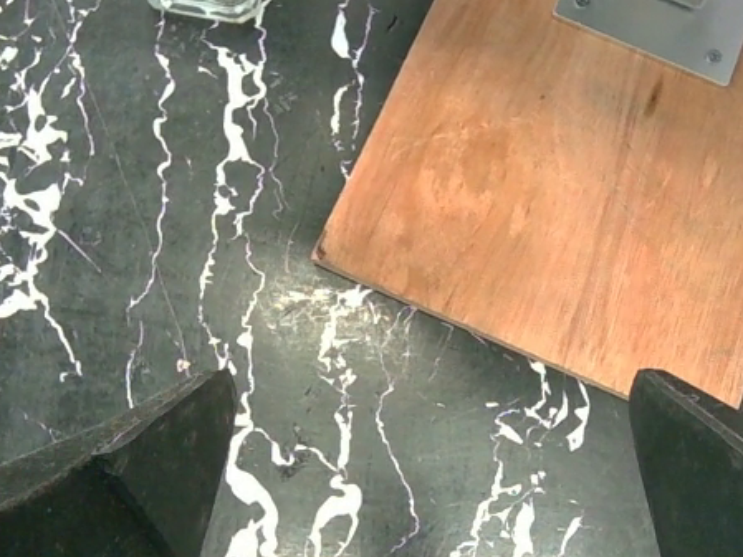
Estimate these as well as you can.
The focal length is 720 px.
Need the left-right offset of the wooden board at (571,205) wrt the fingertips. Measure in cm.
right: 7.0
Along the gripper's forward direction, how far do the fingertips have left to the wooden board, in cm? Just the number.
18.2
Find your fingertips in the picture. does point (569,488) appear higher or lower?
lower
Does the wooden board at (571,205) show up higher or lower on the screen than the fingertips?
higher
